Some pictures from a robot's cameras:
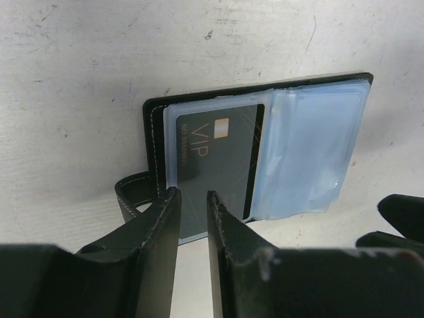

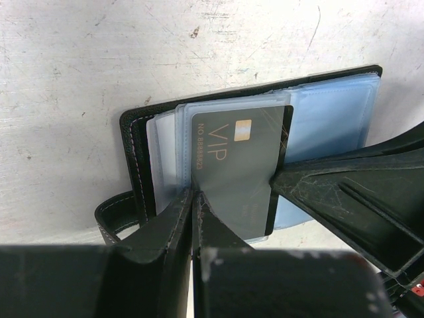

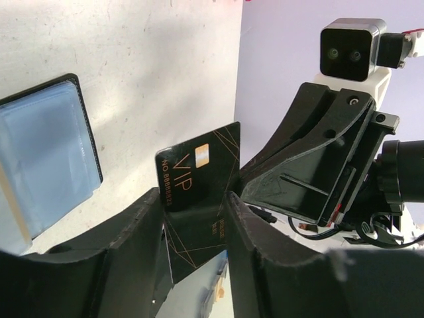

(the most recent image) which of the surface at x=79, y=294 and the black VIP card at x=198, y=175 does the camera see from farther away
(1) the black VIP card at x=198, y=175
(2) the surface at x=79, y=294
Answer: (1)
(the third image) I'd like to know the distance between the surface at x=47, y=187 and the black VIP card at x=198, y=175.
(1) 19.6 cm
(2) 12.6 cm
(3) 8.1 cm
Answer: (2)
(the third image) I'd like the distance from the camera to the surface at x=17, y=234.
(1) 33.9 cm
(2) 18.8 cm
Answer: (2)
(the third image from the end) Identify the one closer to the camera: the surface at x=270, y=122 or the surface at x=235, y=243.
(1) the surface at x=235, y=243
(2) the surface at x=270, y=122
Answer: (1)
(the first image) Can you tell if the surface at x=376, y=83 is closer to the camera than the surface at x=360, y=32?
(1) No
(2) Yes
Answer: (1)
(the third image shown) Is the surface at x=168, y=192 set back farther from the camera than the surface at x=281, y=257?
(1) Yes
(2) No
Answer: (1)
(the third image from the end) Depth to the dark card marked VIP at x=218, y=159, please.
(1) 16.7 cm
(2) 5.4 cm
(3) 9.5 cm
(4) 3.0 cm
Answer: (1)
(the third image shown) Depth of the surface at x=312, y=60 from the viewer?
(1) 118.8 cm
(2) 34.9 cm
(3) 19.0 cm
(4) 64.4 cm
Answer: (4)
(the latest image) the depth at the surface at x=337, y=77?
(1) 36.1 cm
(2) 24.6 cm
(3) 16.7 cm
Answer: (2)
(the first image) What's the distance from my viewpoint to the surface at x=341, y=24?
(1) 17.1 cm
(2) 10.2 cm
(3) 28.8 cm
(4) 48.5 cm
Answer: (1)
